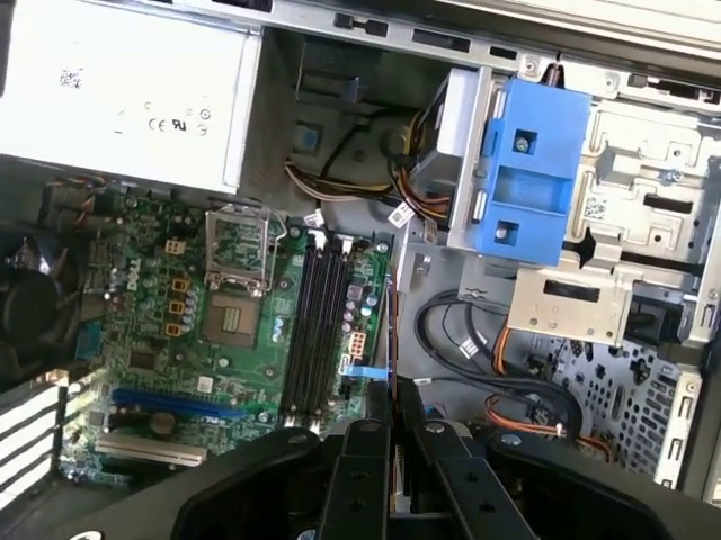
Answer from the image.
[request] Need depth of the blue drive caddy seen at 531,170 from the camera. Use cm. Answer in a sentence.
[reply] In camera coordinates, the blue drive caddy seen at 531,170 has a depth of 20.7 cm.
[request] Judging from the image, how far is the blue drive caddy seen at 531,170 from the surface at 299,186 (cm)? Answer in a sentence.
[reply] From the blue drive caddy seen at 531,170 to the surface at 299,186 it is 19.1 cm.
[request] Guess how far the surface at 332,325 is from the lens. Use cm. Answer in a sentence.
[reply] The estimated depth of the surface at 332,325 from the camera is 36.0 cm.
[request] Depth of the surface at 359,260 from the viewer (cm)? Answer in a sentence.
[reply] In this image, the depth of the surface at 359,260 is roughly 36.2 cm.
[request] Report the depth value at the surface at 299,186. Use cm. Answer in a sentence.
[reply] The surface at 299,186 is at a depth of 34.7 cm.
